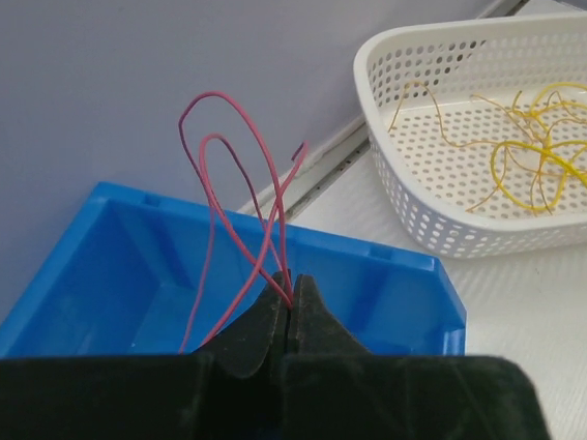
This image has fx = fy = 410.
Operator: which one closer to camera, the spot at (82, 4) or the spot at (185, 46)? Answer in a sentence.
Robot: Checking the spot at (82, 4) against the spot at (185, 46), the one with less depth is the spot at (82, 4).
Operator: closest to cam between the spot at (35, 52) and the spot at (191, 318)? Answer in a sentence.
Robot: Of the spot at (35, 52) and the spot at (191, 318), the camera is closer to the spot at (35, 52).
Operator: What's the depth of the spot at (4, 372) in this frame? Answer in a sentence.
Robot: The spot at (4, 372) has a depth from the camera of 0.033 m.
